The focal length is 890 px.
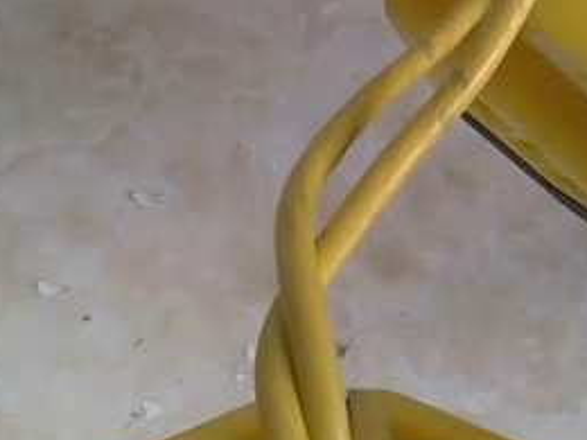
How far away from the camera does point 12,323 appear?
0.303 meters

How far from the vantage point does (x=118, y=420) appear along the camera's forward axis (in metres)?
0.312

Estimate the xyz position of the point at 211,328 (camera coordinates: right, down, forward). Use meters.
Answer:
(-0.031, 0.040, 0.342)

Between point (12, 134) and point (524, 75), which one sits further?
point (12, 134)

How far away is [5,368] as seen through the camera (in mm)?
297

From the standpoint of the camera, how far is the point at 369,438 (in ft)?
0.264

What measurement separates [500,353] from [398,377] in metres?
0.063

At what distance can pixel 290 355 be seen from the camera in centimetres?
7.1

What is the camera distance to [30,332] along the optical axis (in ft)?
1.001

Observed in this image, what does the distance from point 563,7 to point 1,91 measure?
0.919 ft

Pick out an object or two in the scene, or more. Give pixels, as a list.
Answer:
- yellow cable (380,161)

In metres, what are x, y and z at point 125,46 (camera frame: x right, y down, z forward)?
(-0.069, -0.072, 0.363)

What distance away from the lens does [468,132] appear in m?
0.459

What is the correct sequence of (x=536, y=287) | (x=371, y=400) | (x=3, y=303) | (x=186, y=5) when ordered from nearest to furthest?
1. (x=371, y=400)
2. (x=3, y=303)
3. (x=186, y=5)
4. (x=536, y=287)

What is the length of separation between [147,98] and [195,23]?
0.157ft

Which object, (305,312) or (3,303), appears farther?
(3,303)

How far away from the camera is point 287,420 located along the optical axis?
0.069 metres
